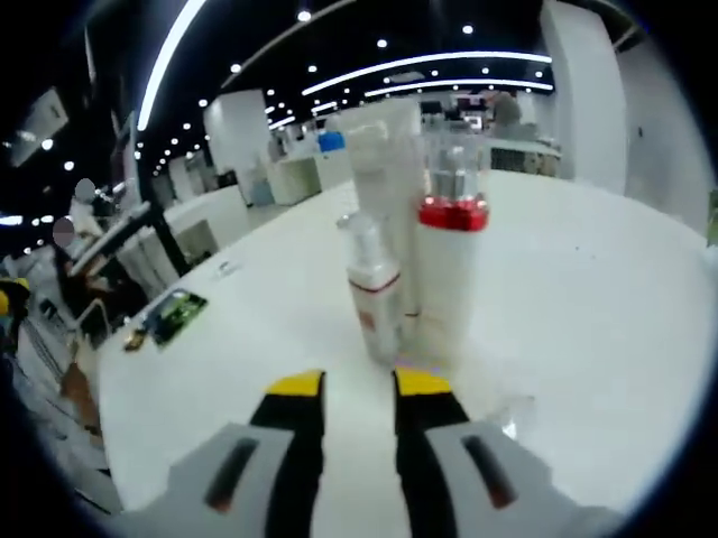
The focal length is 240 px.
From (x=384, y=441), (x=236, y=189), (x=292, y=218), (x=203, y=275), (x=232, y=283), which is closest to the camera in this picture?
(x=384, y=441)

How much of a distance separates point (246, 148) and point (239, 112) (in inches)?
30.75

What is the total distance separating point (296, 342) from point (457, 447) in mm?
198

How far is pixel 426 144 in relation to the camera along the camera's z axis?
0.357 ft

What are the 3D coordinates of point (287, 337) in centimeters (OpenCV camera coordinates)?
(-7.5, 7.4, 22.8)

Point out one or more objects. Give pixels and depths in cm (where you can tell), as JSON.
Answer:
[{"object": "tall white tube", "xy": [387, 168], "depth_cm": 12.8}, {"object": "red band", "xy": [373, 291]}]

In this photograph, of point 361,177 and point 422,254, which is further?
point 361,177

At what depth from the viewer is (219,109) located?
2.985 meters

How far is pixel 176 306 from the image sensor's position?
0.313m

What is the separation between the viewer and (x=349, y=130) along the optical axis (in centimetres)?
13.3

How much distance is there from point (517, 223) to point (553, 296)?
0.639ft

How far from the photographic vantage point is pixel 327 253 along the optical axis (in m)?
0.369

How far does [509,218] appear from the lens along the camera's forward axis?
36.4 centimetres

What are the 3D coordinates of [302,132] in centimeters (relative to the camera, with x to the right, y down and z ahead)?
(-135.4, -318.2, 479.7)

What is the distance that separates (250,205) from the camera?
4.044 metres

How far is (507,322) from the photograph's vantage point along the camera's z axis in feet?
0.614

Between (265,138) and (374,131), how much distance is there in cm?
481.1

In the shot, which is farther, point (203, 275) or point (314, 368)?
point (203, 275)
